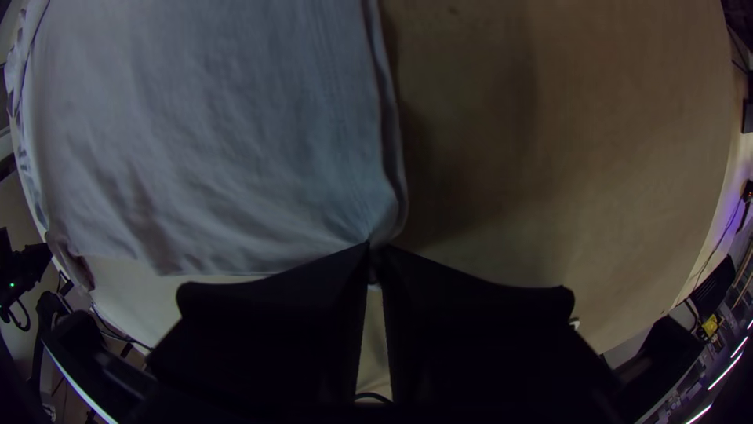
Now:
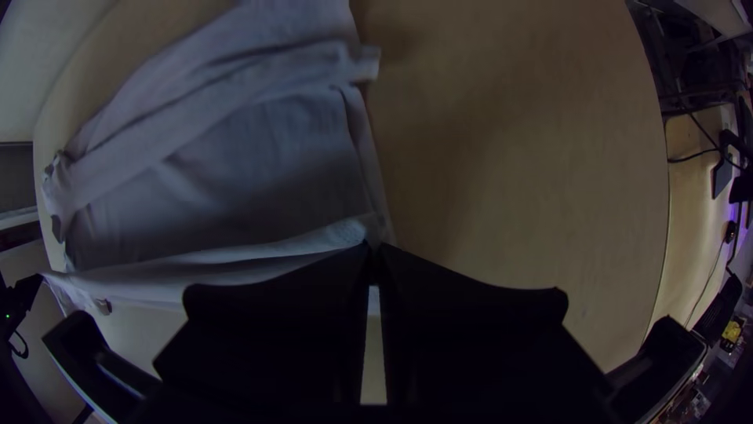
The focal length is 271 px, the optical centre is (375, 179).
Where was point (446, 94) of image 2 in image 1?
out of view
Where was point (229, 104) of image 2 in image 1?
out of view
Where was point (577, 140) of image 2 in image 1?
out of view
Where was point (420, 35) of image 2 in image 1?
out of view
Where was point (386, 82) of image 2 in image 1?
out of view
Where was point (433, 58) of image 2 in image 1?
out of view
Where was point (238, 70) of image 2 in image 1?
out of view
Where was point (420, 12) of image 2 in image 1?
out of view
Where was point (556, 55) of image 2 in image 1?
out of view
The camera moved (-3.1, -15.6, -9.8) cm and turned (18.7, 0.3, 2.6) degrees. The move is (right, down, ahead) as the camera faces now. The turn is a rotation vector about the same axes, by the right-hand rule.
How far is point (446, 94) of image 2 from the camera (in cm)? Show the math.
Match in image 1: out of view, so can't triangulate
Depth ≈ 17.1 cm
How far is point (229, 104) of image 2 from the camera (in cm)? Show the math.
Match in image 1: out of view, so can't triangulate
Depth ≈ 15.9 cm
